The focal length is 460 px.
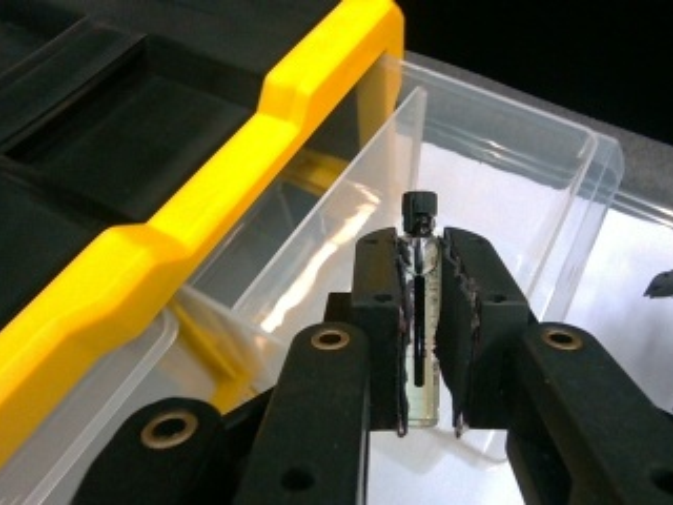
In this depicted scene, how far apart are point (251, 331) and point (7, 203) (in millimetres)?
72

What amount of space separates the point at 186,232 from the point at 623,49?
1.269 m

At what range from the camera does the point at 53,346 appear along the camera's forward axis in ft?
0.343

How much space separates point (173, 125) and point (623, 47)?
124.3 centimetres

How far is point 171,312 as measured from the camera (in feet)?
0.442

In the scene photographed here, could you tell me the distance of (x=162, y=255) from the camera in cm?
11.7

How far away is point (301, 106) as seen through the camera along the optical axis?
145mm

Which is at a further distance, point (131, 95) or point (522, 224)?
point (522, 224)

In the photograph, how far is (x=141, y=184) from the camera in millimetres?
137

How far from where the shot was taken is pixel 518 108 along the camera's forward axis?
0.161m

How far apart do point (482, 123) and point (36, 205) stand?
149 mm

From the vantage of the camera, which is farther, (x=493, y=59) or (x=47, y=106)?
(x=493, y=59)

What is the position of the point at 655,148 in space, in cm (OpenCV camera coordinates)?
(91.1, -29.8, 122.3)

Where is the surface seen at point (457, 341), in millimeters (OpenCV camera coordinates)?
(23, 17, 84)

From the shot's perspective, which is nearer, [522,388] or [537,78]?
[522,388]

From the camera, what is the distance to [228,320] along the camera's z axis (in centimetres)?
12.8

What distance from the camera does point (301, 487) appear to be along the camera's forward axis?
5.2 centimetres

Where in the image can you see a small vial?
(419, 276)
